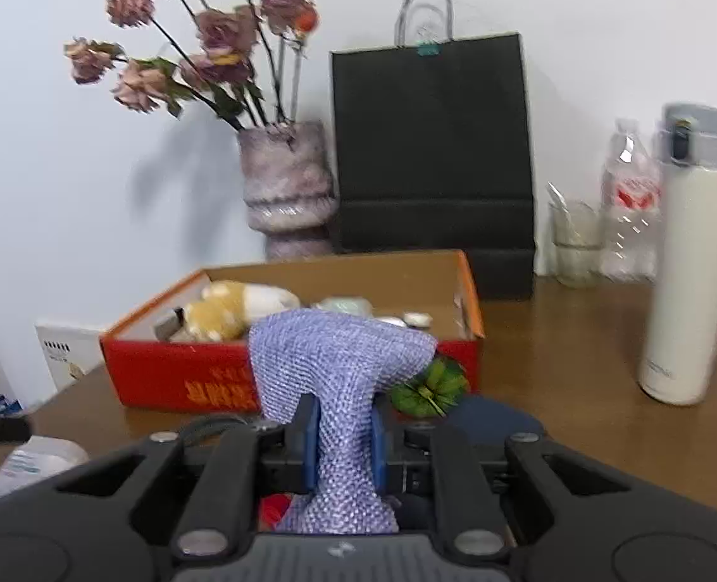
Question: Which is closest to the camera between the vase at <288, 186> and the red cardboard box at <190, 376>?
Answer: The closer one is the red cardboard box.

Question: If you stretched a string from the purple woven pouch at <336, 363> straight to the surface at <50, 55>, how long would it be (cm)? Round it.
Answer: They're about 111 cm apart.

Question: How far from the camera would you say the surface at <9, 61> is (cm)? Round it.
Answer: The surface at <9, 61> sits about 85 cm away.

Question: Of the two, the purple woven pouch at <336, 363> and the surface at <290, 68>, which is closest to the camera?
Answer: The purple woven pouch at <336, 363> is nearer the lens.

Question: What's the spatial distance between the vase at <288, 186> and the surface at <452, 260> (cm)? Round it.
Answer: The distance is about 24 cm.

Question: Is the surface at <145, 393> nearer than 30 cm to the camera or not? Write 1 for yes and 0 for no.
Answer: 0

